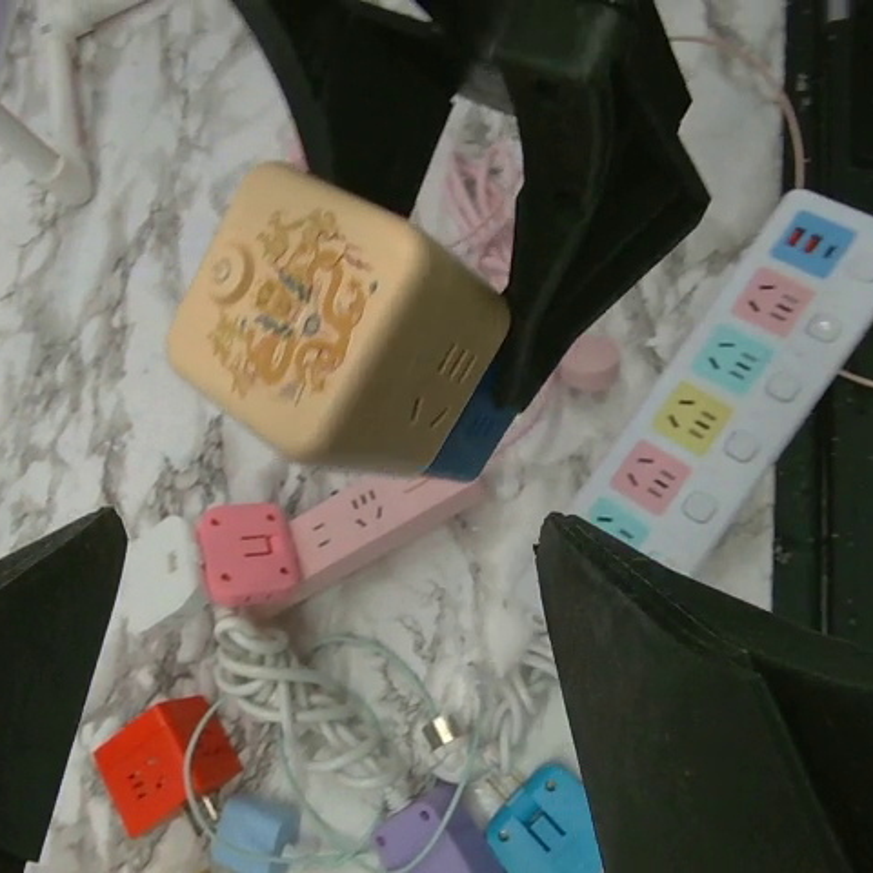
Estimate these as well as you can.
Query: Tell me whether the pink plug at (246,544) is left or right of the pink power strip at (381,513) in the image.
Result: Left.
Query: so is the beige square plug at (328,322) within 1 inch of the fingertips in a straight line or what? (Y/N)
Result: N.
Query: The pink power strip at (381,513) is fixed in place. Closer to the camera or farther from it: which way does the beige square plug at (328,322) have to go to reach it?
Result: Farther.
Query: to bring the beige square plug at (328,322) to the pink plug at (246,544), closer to camera or farther from camera?
Result: Farther.
Query: Toward the beige square plug at (328,322), does the pink plug at (246,544) need to move up or down in the image?
Result: Up.
